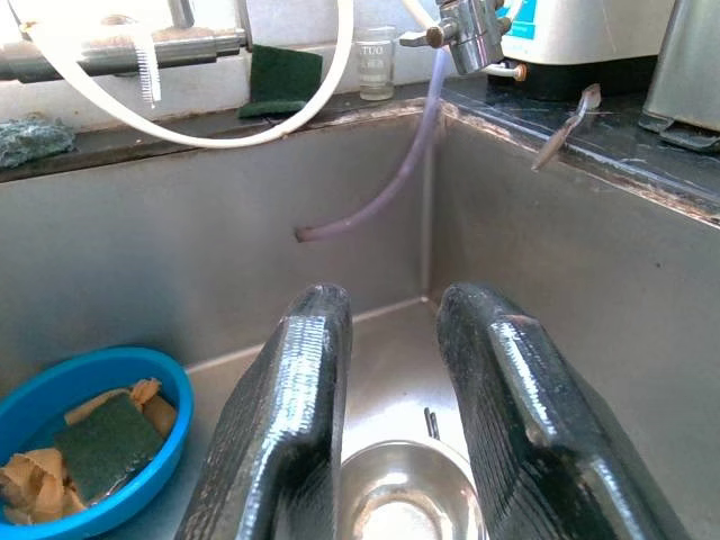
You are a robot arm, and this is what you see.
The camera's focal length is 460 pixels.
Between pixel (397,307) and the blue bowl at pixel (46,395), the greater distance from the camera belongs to pixel (397,307).
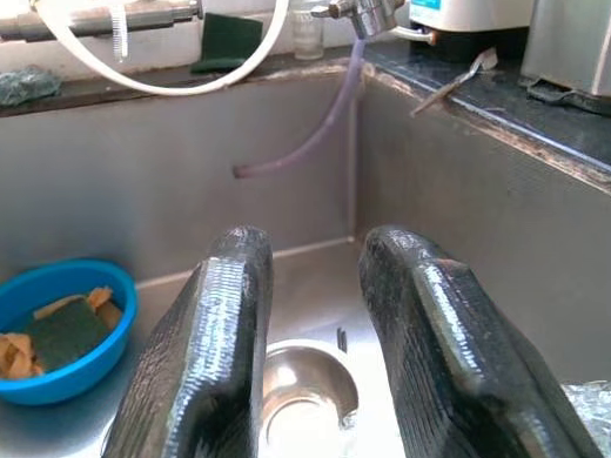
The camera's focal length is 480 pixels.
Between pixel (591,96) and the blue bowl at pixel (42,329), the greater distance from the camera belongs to the blue bowl at pixel (42,329).
